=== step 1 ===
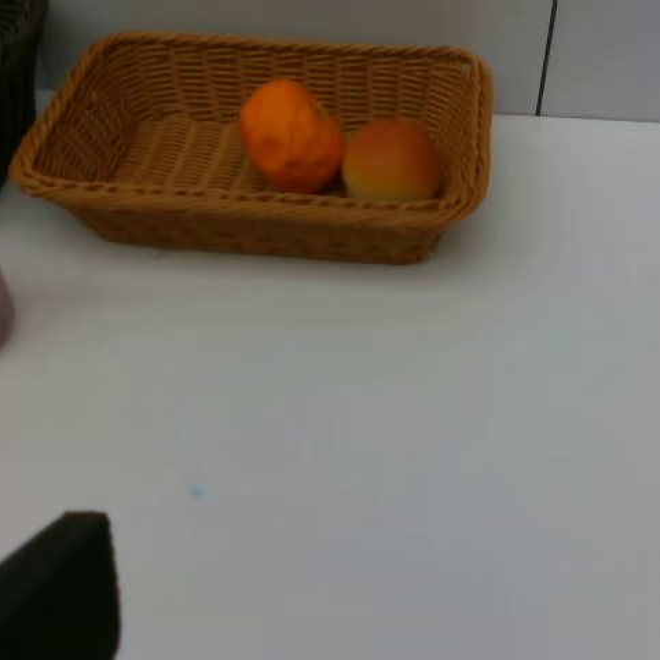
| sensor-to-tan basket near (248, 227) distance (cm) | 51.5 |
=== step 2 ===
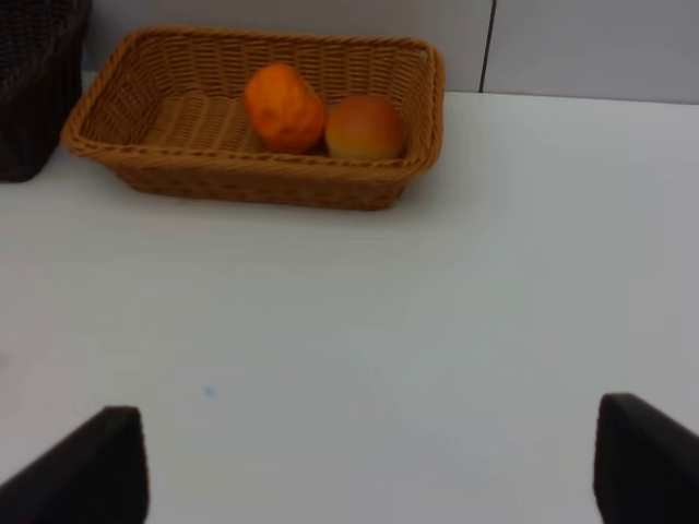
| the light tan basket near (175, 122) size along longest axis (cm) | 27.5 |
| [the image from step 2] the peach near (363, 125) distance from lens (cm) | 49.1 |
